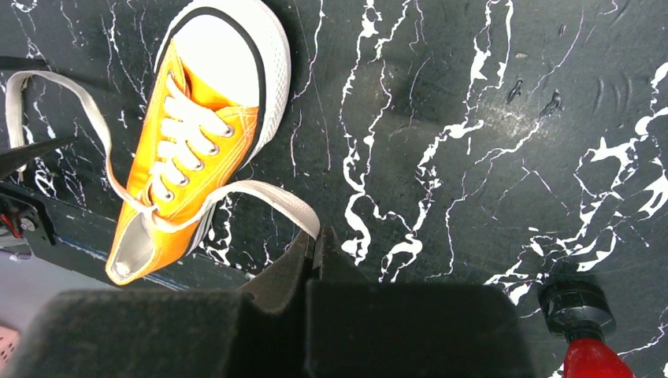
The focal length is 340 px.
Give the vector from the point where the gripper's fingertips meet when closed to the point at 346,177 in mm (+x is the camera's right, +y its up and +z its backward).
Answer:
(16, 29, -102)

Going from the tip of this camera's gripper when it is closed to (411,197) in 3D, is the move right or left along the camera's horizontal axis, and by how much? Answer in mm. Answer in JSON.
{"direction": "right", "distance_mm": 63}

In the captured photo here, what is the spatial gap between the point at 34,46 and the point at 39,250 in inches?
12.13

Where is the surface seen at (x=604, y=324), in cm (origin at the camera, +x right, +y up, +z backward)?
(17.6, -8.6, -22.0)

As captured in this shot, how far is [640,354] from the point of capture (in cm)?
25.2

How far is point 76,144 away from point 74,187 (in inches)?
2.46

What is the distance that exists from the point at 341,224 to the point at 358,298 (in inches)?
9.59

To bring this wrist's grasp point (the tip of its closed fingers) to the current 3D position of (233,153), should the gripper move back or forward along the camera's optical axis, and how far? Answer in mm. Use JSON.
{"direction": "forward", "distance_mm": 70}

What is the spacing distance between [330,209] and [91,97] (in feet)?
0.739

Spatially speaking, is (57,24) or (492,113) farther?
(57,24)

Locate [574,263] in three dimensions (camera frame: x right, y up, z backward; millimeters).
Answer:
(164, -48, -231)

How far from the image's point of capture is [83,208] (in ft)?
1.236

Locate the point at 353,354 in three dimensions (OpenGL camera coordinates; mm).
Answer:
(2, -14, -29)

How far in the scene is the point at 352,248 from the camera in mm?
285

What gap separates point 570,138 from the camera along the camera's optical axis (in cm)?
19.3

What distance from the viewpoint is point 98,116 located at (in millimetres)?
294

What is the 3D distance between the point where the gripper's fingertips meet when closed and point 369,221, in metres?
0.122

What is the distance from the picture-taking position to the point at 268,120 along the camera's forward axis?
21.2cm

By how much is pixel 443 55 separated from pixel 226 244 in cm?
25.3

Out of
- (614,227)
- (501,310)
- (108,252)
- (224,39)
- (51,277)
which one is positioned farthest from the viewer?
(51,277)

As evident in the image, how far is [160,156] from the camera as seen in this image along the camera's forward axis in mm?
224

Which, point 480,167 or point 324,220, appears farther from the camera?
point 324,220

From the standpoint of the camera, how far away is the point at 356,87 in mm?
215

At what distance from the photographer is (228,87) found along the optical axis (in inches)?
7.65

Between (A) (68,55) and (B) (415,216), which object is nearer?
(B) (415,216)

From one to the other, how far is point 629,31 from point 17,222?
616 mm

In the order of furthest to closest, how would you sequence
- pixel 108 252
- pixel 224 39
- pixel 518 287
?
1. pixel 108 252
2. pixel 518 287
3. pixel 224 39
